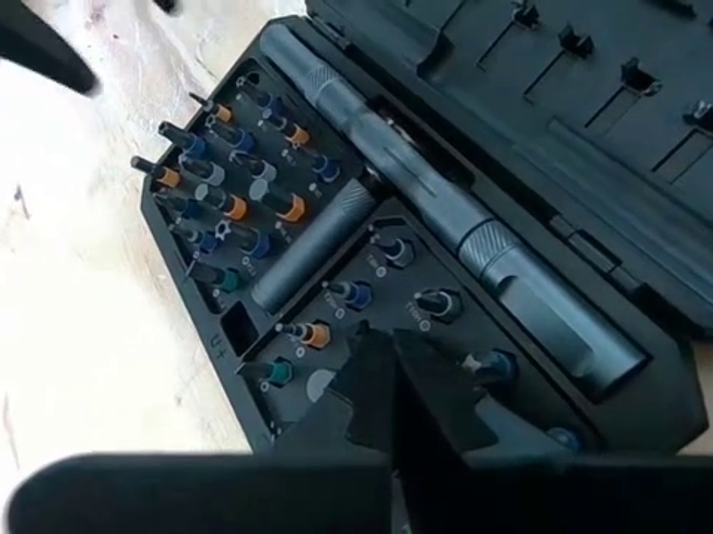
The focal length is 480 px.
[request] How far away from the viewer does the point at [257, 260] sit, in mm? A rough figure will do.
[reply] 144 millimeters
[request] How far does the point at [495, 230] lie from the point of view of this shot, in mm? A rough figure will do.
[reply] 108 millimeters
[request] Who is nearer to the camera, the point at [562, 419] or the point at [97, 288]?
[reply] the point at [562, 419]
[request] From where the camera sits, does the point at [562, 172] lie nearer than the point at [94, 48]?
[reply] yes
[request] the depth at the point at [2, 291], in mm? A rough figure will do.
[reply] 252 millimeters
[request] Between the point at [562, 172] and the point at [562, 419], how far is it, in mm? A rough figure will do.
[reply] 54 millimeters
